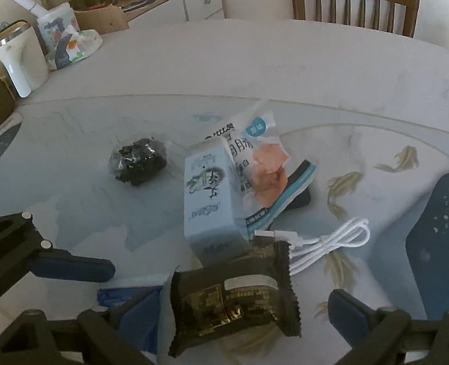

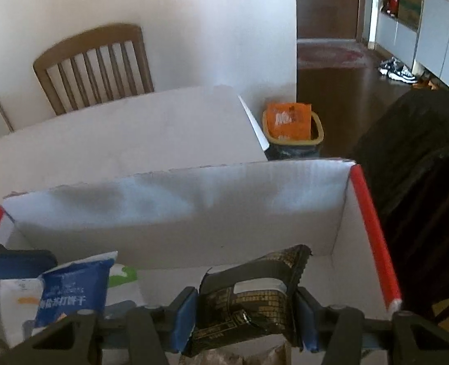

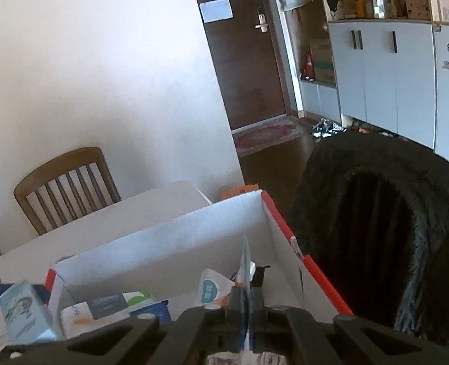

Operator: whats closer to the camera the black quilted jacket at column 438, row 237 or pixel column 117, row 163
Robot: the black quilted jacket at column 438, row 237
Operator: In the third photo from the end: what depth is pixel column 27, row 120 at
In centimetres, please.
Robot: approx. 42.0 centimeters
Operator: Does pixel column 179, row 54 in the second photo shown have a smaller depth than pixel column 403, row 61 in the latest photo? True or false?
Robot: true
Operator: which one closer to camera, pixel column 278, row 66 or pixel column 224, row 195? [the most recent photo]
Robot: pixel column 224, row 195
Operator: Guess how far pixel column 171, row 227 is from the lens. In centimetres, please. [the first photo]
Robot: approx. 22.0 centimeters
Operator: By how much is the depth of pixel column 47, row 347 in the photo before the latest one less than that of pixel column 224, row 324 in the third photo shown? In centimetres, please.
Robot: 3.0 centimeters
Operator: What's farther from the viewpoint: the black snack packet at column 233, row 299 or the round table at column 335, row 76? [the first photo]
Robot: the round table
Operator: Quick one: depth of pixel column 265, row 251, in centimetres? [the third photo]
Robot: approx. 38.1 centimeters
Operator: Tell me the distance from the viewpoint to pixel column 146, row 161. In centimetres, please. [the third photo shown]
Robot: approx. 132.3 centimeters
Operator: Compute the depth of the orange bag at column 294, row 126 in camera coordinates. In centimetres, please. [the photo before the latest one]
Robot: approx. 113.5 centimeters
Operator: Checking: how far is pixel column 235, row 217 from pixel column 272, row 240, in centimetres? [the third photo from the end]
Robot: approx. 2.6 centimeters
